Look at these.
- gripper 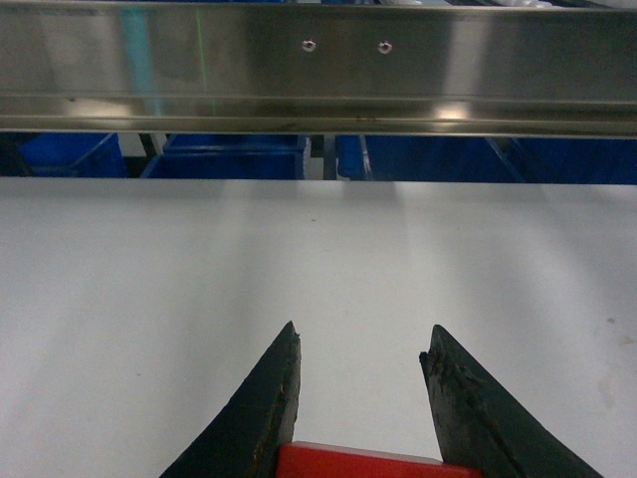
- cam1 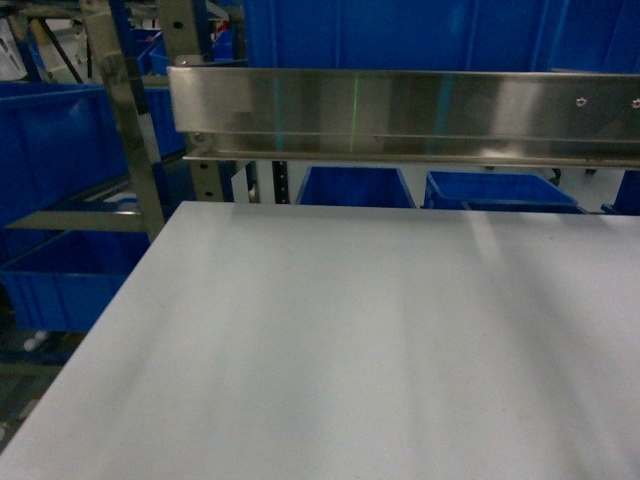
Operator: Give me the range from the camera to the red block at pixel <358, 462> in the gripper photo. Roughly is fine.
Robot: 7 centimetres.
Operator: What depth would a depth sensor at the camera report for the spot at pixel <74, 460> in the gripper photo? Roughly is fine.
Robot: 25 centimetres.
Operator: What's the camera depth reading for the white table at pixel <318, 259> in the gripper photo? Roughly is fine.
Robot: 37 centimetres.
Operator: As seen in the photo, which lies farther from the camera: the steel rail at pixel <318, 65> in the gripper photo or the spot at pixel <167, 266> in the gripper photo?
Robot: The spot at pixel <167, 266> in the gripper photo.
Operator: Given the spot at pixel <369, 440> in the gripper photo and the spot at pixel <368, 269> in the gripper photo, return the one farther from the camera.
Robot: The spot at pixel <368, 269> in the gripper photo.
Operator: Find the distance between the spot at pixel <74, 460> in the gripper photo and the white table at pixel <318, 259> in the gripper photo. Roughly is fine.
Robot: 23 centimetres.
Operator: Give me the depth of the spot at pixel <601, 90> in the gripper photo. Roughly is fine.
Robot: 33 centimetres.
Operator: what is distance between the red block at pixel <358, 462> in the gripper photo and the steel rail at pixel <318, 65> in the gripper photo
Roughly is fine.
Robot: 30 centimetres.
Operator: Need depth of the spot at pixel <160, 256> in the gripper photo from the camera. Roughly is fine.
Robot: 37 centimetres.
